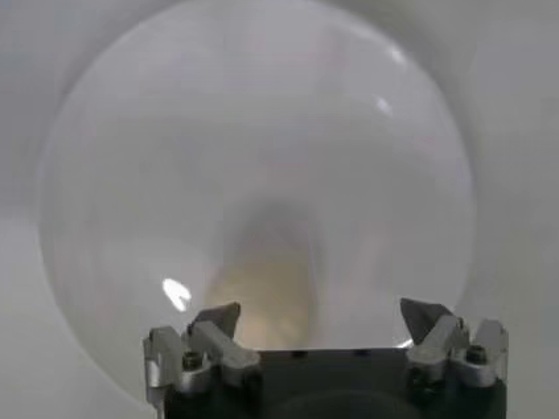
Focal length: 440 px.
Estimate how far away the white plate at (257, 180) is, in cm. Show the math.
True span ≈ 31.6 cm
Edge pixels: (40, 225), (459, 137)
Span in pixels = √((459 − 40)² + (225 − 137)²) = 428 px
Depth = focal length × true span / span in pixels = 440 × 31.6 / 428 = 32.5 cm
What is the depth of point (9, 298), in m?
0.31
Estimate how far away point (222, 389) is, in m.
0.14
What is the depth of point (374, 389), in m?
0.14
